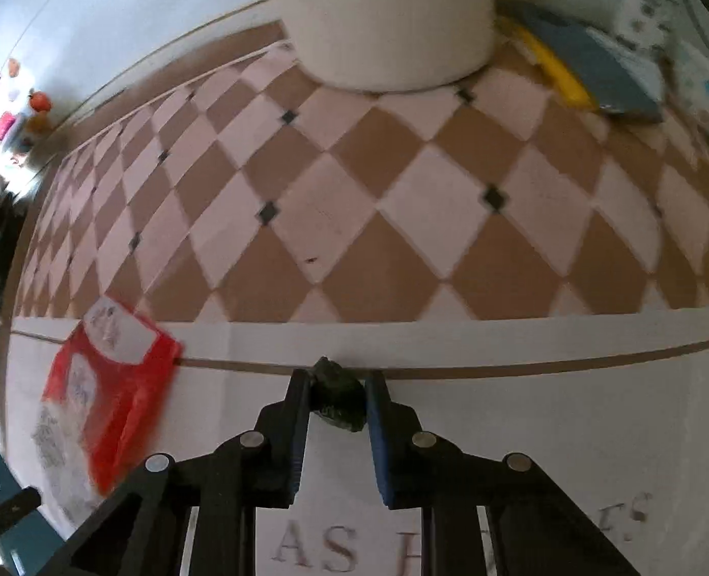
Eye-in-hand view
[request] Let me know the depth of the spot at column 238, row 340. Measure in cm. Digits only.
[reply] 13.5
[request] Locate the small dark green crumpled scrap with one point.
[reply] column 339, row 395
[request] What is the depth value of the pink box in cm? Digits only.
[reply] Can't see any pink box
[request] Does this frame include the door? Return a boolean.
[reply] False
